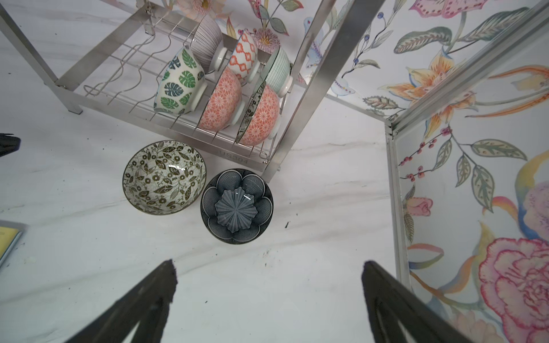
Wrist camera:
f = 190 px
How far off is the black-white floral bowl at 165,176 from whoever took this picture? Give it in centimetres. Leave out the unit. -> 34.0
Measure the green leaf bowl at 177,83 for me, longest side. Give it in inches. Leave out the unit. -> 4.0
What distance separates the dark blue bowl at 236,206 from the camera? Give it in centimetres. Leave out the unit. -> 34.5
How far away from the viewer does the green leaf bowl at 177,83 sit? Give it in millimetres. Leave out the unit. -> 298
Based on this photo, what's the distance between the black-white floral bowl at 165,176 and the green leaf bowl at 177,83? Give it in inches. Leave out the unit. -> 5.9
